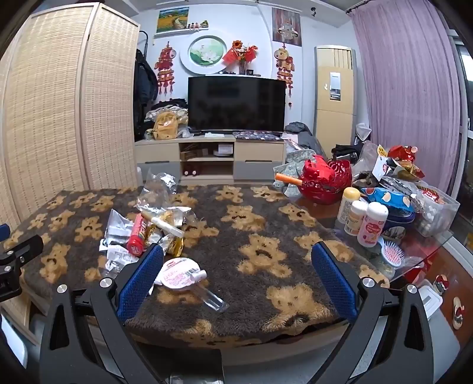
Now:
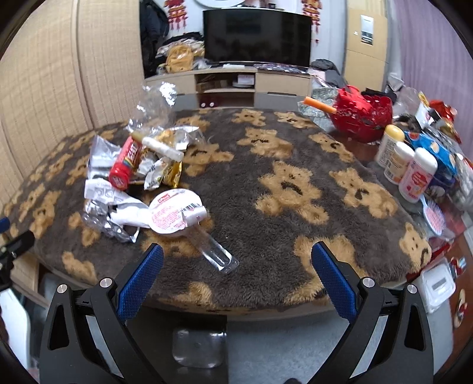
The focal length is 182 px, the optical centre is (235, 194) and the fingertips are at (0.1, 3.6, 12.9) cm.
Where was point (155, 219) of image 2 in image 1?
[166, 279]
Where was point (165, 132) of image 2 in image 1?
[167, 213]
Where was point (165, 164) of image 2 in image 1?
[170, 239]
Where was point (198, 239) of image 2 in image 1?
[200, 292]
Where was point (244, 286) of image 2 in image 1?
[234, 320]
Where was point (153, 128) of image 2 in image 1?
[157, 209]
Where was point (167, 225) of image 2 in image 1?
[176, 283]
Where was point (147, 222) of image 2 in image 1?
[160, 280]
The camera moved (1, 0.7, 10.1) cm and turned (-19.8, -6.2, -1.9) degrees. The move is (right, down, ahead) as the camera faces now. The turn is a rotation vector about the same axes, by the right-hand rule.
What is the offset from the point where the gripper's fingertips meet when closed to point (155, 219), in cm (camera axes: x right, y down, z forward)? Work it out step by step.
Same point in image 1: (166, 279)
Lens distortion: too large to triangulate
Depth ≈ 20.1 cm
Right of the camera ≈ -9.6 cm
Down from the camera ≈ 3.1 cm
Offset = (right, down, depth) - fingertips = (-9.6, 3.1, 20.1) - (0.1, 3.6, 12.9) = (-9.7, -0.5, 7.2) cm
Would the fingertips close on that exact spot? no
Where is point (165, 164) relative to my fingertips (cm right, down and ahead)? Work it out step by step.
Same point in image 1: (170, 239)
Lens distortion: small
Without the rotation = (170, 239) rotated by (19.8, 6.2, 1.9) degrees = (192, 173)
Parallax in x = 192 - 165 = 27 px
Pixels from centre = 192 - 235 = -43 px
Depth = (focal length * move right - pixels from centre * move ahead) / parallax = (182 * 1 - (-43) * 10.1) / 27 = (182 - (-434.3)) / 27 = 616.3 / 27 = 22.8 cm
Right of the camera ≈ -9.4 cm
Down from the camera ≈ -3.9 cm
Offset = (right, down, depth) - fingertips = (-9.4, -3.9, 22.8) - (0.1, 3.6, 12.9) = (-9.5, -7.5, 9.9) cm
Would the fingertips close on that exact spot? no
